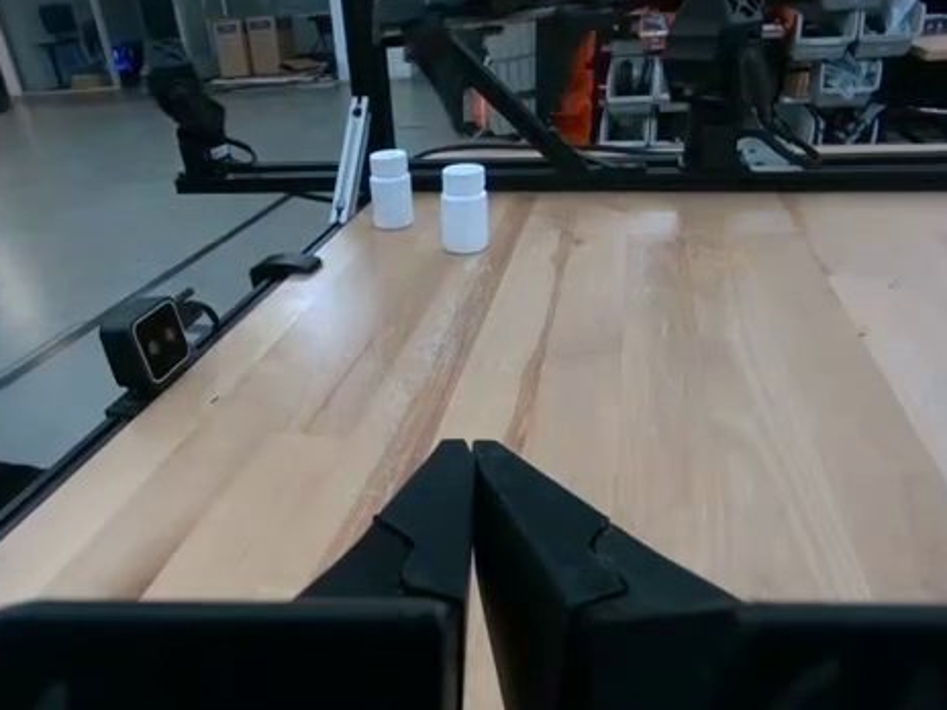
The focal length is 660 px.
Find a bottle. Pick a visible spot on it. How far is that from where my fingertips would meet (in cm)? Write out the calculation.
Where the fingertips would meet: pixel (463, 465), depth ≈ 10.9 cm
Bottle: pixel (464, 176), depth ≈ 55.8 cm
Ahead = object depth - fingertip depth = 55.8 - 10.9 = 44.9 cm
Right of the fingertips ≈ 4.4 cm
Down from the fingertips ≈ -16.8 cm
Straight-line distance = √(ahead² + right² + down²) = √(44.9² + 4.4² + (-16.8)²) = 48.1 cm
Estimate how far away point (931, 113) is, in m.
2.163
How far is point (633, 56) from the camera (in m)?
2.124
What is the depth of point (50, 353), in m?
2.051
